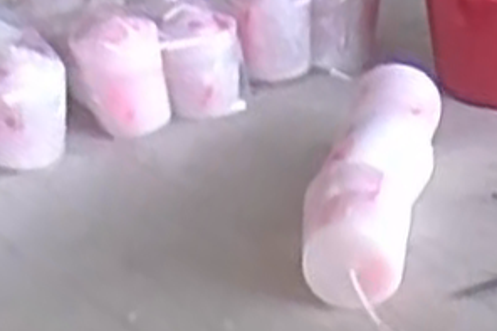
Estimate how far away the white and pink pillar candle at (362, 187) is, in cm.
47.0
